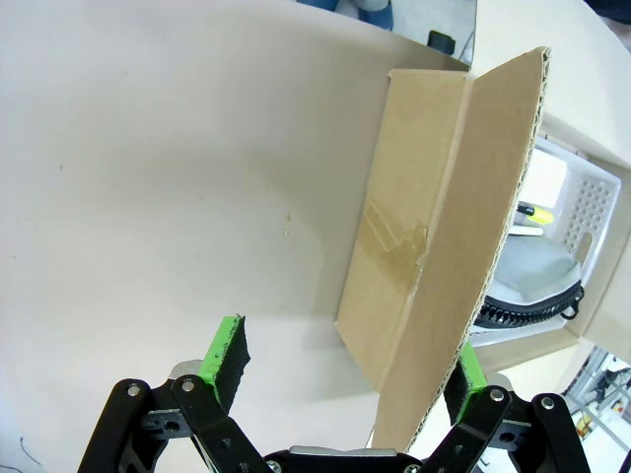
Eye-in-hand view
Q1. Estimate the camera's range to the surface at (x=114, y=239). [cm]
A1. 26.1

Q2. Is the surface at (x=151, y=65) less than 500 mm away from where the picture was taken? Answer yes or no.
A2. yes

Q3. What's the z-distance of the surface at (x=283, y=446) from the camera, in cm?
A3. 43.9

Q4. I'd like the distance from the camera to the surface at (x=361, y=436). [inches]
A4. 19.0

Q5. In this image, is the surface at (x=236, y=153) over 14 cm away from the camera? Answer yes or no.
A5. yes

